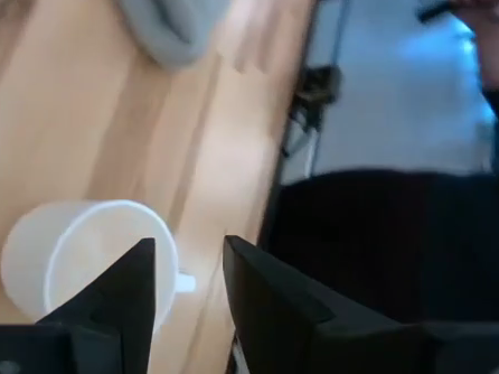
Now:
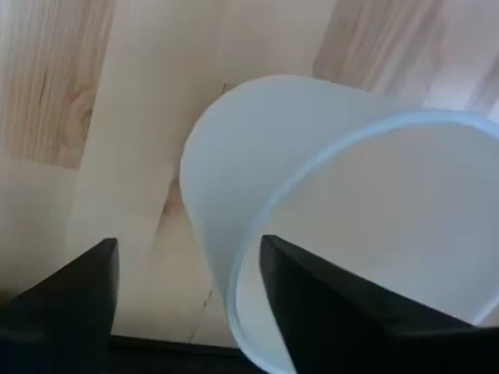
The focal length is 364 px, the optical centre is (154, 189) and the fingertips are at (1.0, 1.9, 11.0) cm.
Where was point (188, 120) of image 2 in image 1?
[6, 225]
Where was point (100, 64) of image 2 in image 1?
out of view
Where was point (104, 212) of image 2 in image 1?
out of view
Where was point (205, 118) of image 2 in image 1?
[18, 225]
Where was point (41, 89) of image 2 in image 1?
out of view
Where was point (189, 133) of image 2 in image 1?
[6, 235]
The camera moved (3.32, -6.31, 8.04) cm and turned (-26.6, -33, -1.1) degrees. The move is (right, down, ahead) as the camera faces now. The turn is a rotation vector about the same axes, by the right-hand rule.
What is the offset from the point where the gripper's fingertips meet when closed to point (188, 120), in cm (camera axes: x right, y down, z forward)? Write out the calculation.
Match in image 1: (6, 225)
Lens distortion: small
Corrected for the turn = (6, 225) rotated by (26.6, 33, 1.1) degrees = (227, 47)
Shift in y = 47 - 120 = -73 px
Pixels from centre = 47 - 189 = -142 px
Depth = (focal length · move down - pixels from centre · move ahead) / shift = (364 · (-6.31) - (-142) · 8.04) / (-73) = (-2296.84 - (-1141.68)) / (-73) = -1155.16 / (-73) = 15.8 cm
Right of the camera = (x - centre x) · depth / focal length = (188 - 154) · 15.8 / 364 = 1.5 cm
Down from the camera = (y - centre y) · depth / focal length = (120 - 189) · 15.8 / 364 = -3.0 cm
From the fingertips = (right, down, depth) - fingertips = (1.5, -3.0, 15.8) - (1.0, 1.9, 11.0) = (0.5, -4.9, 4.8) cm
Would closing now pinch that exact spot? no
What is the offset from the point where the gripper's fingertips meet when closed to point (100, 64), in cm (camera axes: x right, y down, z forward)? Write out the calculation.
Match in image 1: out of view, so can't triangulate
Depth by eye ≈ 14.9 cm
Right of the camera = (x - centre x) · depth / focal length = (100 - 154) · 14.9 / 364 = -2.2 cm
Down from the camera = (y - centre y) · depth / focal length = (64 - 189) · 14.9 / 364 = -5.1 cm
From the fingertips = (right, down, depth) - fingertips = (-2.2, -5.1, 14.9) - (1.0, 1.9, 11.0) = (-3.2, -7.0, 3.9) cm
Would closing now pinch that exact spot? no
